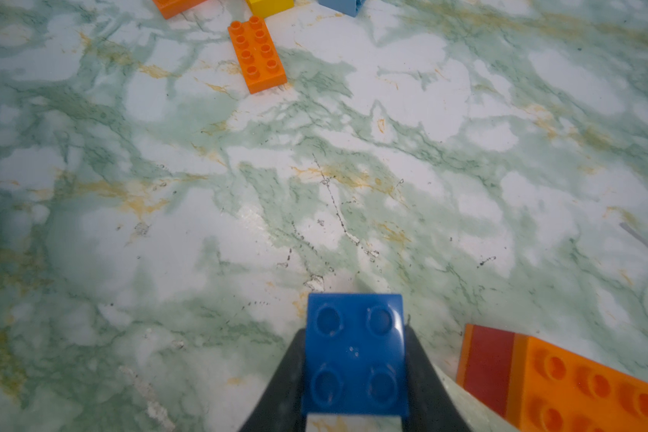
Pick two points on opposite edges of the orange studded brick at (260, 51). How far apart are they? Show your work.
Real span ≈ 3.1 cm
Edges: (238, 59), (274, 47)
Span in the image = √((274 − 238)² + (59 − 47)²) = 38 px
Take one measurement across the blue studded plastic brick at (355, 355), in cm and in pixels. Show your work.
Real span ≈ 3.1 cm
Edges: (305, 354), (404, 356)
Span in the image = √((404 − 305)² + (356 − 354)²) = 99 px
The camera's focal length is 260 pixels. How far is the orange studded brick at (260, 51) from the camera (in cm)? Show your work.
Depth = focal length × real span ÷ span in the image = 260 × 3.1 ÷ 38 = 21.2 cm
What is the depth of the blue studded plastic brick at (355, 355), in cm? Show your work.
Depth = focal length × real span ÷ span in the image = 260 × 3.1 ÷ 99 = 8.1 cm
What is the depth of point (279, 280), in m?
0.163
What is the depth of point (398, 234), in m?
0.176
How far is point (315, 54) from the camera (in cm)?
22.7
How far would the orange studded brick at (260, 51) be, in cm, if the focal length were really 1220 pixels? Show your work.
Depth = focal length × real span ÷ span in the image = 1220 × 3.1 ÷ 38 = 99.5 cm
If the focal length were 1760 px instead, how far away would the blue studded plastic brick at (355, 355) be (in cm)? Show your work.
Depth = focal length × real span ÷ span in the image = 1760 × 3.1 ÷ 99 = 55.1 cm
